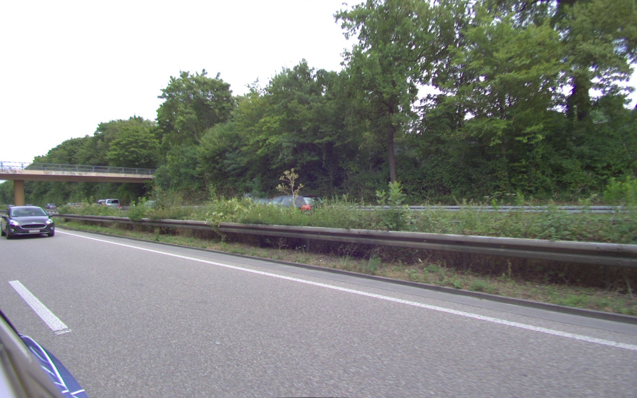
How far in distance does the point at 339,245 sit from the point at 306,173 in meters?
25.3

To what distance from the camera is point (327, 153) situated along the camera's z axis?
2931 cm

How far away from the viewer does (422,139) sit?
24.8 metres

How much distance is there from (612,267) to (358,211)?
15.5ft

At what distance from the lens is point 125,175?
54405 mm

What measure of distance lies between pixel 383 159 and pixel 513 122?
14453mm

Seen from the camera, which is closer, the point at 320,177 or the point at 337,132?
the point at 337,132

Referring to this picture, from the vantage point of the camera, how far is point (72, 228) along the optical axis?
69.0ft

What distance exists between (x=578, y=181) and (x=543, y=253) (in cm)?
1915

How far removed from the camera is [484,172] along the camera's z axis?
837 inches

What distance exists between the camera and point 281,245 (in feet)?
32.2

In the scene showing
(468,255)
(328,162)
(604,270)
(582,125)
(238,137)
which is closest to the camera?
(604,270)

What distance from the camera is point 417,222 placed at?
804 cm

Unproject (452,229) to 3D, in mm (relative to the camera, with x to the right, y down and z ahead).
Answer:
(2544, 559, 6073)

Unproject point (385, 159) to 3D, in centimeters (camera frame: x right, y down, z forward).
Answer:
(589, -310, 2718)

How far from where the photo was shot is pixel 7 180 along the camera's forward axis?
46.6 m

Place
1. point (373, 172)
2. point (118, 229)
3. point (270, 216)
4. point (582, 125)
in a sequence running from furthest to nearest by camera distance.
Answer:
point (373, 172) → point (582, 125) → point (118, 229) → point (270, 216)

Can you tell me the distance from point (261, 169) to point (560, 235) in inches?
1331

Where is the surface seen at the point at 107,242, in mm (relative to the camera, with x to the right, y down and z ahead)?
(-8192, 1721, 13146)

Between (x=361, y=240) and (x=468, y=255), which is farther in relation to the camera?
(x=361, y=240)

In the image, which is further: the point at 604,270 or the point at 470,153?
the point at 470,153

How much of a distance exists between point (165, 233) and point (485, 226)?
1293 cm

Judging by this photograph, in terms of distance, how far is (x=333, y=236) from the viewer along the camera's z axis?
7.73 meters
